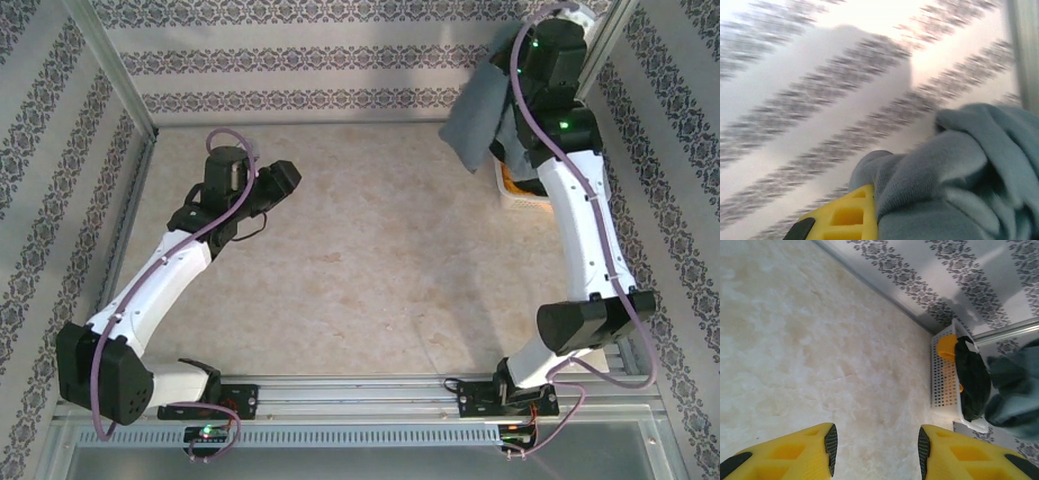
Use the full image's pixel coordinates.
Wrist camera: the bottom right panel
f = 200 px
[request] Compute the depth of the white basket @ [942, 375] in camera coordinates. Measure in cm. Return JSON.
[reply] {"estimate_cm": 61.9}
[request] Looking at this photo, is the spot at [844, 259] farther from the camera than the orange-yellow t-shirt @ [946, 346]? Return JSON.
[reply] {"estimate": false}
[request] How far is it from the spot at [779, 342] over to the orange-yellow t-shirt @ [946, 346] (cm)? Return JSON.
[reply] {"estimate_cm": 46.8}
[request] Do you think the black t-shirt @ [972, 380] or the spot at [829, 337] is closer to the camera? Return JSON.
[reply] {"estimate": "spot at [829, 337]"}
